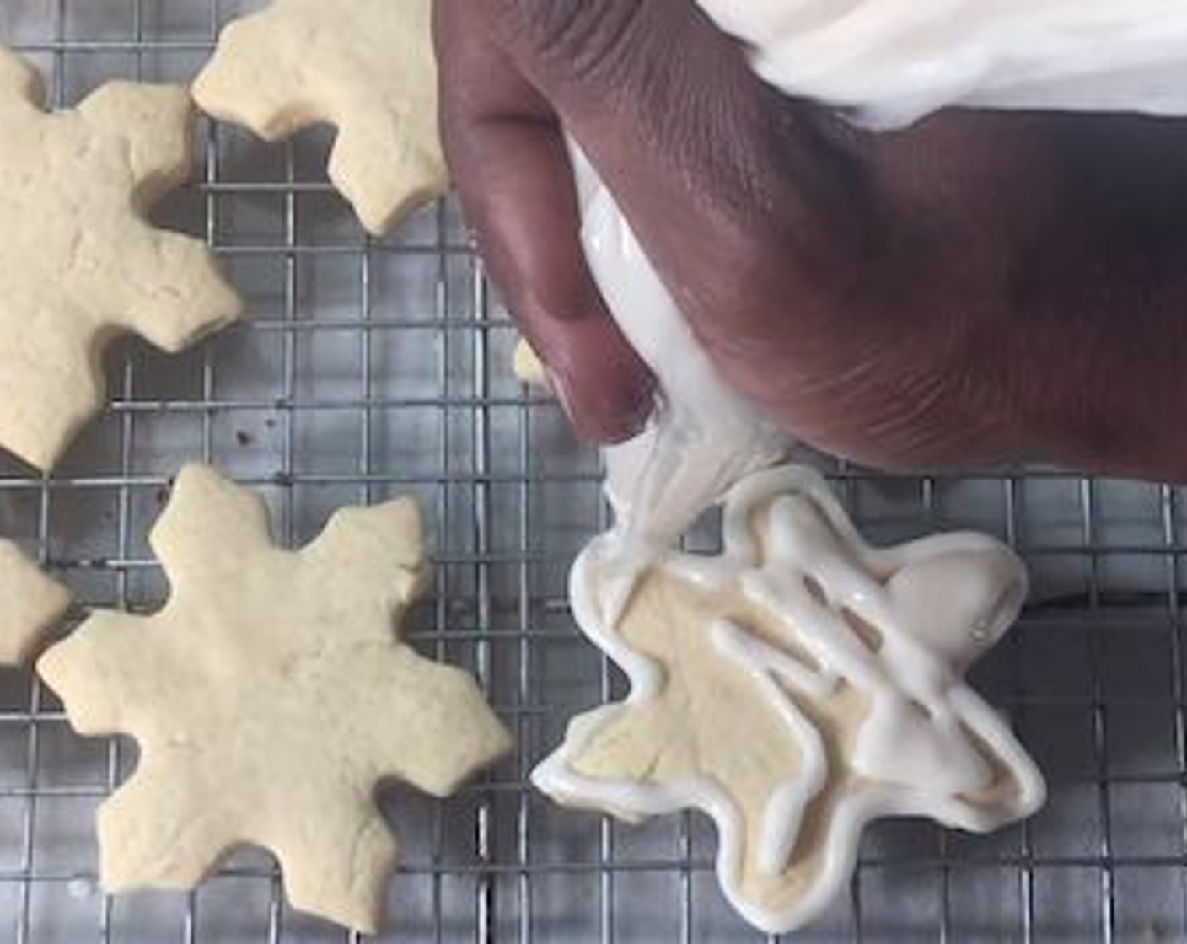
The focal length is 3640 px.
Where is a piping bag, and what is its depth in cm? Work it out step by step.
Location: (683, 413)
Endpoints: (572, 142), (683, 534)
Span in the image = √((683 − 572)² + (534 − 142)²) = 407 px
True span ≈ 5.8 cm
Depth = focal length × true span / span in the image = 3640 × 5.8 / 407 = 51.9 cm
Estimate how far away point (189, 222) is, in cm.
63.7
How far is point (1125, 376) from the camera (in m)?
0.42
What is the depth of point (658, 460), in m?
0.54
